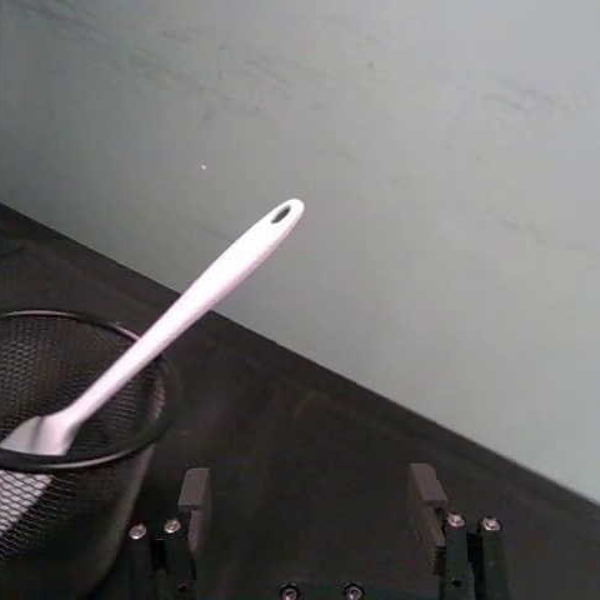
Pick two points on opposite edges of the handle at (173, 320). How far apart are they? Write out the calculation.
Real span ≈ 13.6 cm
Endpoints: (62, 422), (301, 203)
Apparent span = √((301 − 62)² + (422 − 203)²) = 324 px
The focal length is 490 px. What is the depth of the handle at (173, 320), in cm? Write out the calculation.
Distance = focal length × real span / apparent span = 490 × 13.6 / 324 = 20.6 cm
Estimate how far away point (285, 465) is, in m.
0.328
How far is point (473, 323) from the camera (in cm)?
69.1
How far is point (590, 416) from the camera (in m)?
0.685
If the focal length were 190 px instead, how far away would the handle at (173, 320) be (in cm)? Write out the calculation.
Distance = focal length × real span / apparent span = 190 × 13.6 / 324 = 8.0 cm
